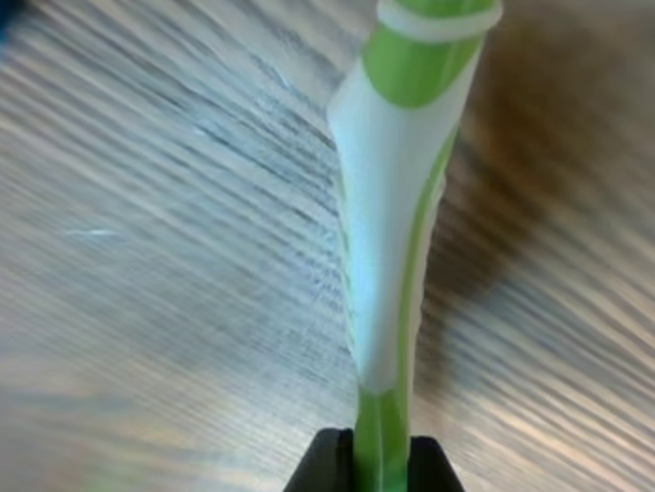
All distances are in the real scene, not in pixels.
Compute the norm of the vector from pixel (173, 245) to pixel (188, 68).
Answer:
3.4 cm
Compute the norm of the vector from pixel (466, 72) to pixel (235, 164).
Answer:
3.9 cm
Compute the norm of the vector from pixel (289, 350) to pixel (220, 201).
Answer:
3.5 cm
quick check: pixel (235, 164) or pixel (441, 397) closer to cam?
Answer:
pixel (235, 164)
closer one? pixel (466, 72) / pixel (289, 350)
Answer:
pixel (466, 72)
